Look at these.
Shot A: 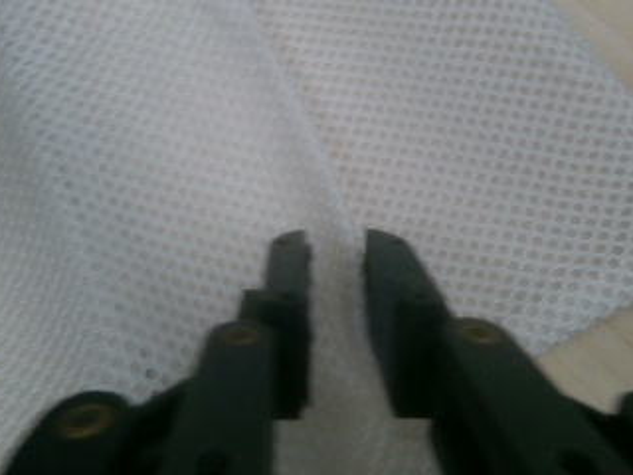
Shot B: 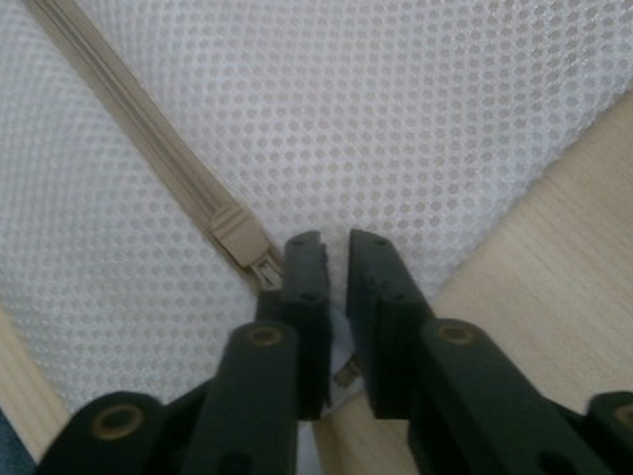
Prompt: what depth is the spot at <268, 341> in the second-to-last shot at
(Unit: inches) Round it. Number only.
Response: 3

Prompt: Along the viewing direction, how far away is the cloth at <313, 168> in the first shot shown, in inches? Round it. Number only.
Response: 5

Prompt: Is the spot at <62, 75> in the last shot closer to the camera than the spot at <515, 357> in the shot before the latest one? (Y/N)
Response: N.

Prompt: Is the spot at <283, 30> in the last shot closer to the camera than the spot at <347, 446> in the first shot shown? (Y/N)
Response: N.

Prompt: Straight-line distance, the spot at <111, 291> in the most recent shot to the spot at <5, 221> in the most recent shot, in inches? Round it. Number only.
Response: 2

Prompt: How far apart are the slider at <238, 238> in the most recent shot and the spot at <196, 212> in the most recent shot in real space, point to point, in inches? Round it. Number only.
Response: 1

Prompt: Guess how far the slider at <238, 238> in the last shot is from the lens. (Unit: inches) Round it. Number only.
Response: 4

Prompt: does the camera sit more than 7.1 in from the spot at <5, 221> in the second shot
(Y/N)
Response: N.

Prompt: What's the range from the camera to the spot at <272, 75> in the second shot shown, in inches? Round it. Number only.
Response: 5

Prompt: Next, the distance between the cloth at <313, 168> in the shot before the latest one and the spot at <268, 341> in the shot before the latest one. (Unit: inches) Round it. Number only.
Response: 3

